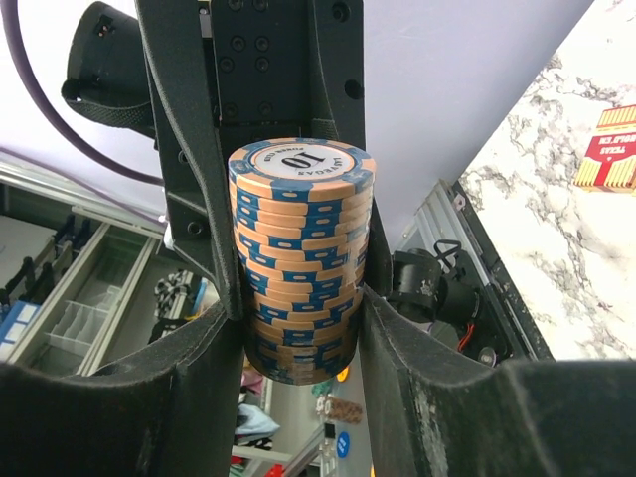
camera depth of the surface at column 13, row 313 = 203.2 centimeters.
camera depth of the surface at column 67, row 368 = 203.4 centimeters.
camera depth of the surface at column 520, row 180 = 56.2 centimeters.
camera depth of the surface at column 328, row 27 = 15.2 centimeters.
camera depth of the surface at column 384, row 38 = 60.3 centimeters.
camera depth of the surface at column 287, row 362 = 11.9 centimeters.
